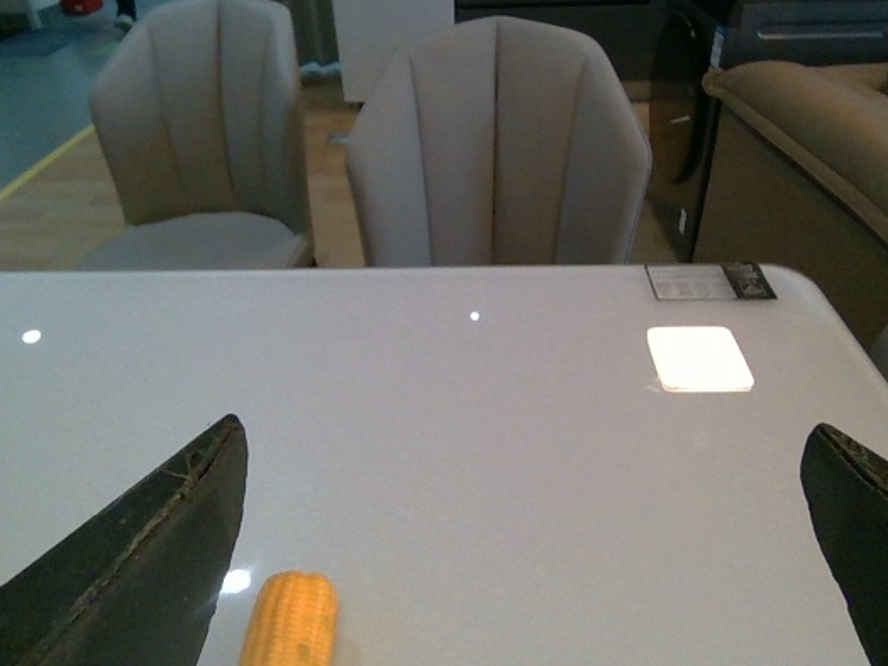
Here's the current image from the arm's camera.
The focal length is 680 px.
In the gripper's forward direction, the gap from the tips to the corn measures 15.8 centimetres.
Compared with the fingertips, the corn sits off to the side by 11.3 centimetres to the left.
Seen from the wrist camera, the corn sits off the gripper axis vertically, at 28.9 centimetres down.
